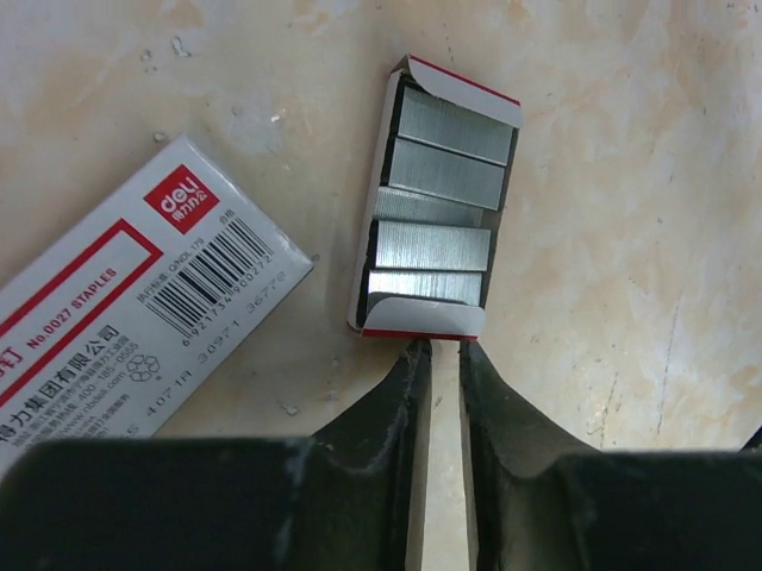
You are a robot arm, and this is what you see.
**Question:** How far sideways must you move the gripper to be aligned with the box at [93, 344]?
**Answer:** Approximately 6.6 centimeters to the left.

